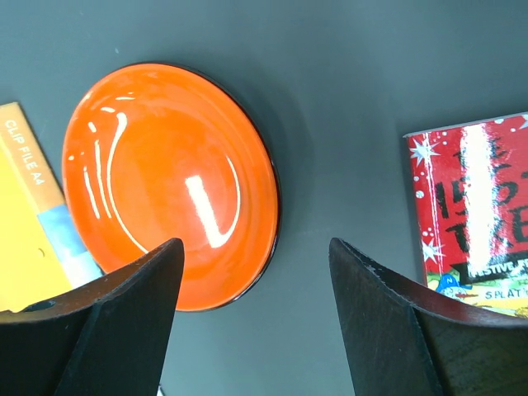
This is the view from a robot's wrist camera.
1. Sideways adjustment for the orange plate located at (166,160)? In cm, please.
left by 5.7 centimeters
2. Are my fingertips within 20 centimeters of the red book? (Y/N)
Y
3. In gripper-forward terms, how far away is the orange plate from the tips? In cm, please.
6.8 centimeters
